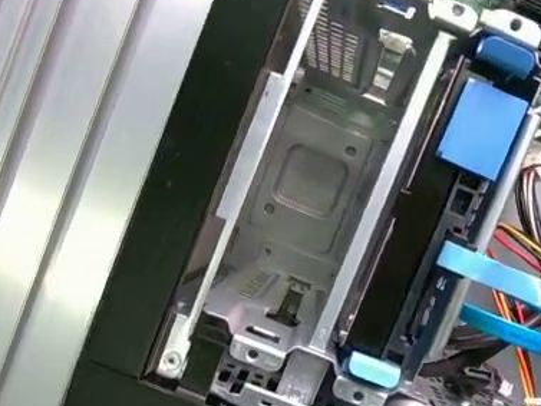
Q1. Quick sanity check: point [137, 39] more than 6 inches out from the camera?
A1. Yes.

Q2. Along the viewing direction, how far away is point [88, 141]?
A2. 0.349 metres.

